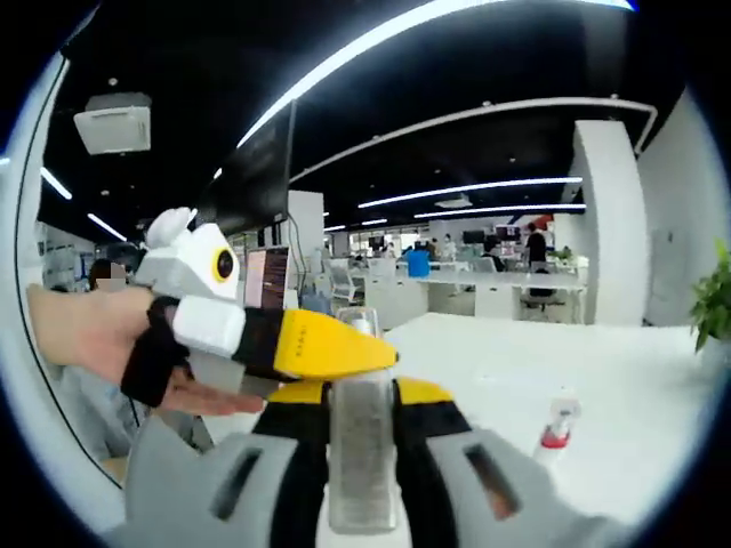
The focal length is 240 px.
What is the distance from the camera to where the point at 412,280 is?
285.6cm

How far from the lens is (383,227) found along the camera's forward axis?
5.709 m

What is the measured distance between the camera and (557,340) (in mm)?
647

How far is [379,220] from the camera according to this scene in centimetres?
567.5

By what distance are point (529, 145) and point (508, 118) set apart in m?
0.816

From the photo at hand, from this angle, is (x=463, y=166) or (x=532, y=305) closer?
(x=532, y=305)

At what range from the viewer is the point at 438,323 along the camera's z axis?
3.510ft

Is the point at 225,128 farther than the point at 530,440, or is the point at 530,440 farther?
the point at 225,128

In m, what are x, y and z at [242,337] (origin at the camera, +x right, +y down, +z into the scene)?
(-0.052, 0.028, 0.091)

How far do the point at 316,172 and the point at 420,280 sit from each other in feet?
9.824

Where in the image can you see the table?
(640, 388)

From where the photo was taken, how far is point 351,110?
2354mm

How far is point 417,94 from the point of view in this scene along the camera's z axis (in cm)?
197.7

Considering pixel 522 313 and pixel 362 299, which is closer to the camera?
pixel 522 313

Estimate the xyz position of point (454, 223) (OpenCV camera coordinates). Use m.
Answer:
(2.249, -1.228, 5.550)

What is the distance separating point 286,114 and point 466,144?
10.969 feet

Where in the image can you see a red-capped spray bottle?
(556, 425)

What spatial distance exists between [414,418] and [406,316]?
2935mm

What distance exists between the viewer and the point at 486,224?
5359 millimetres
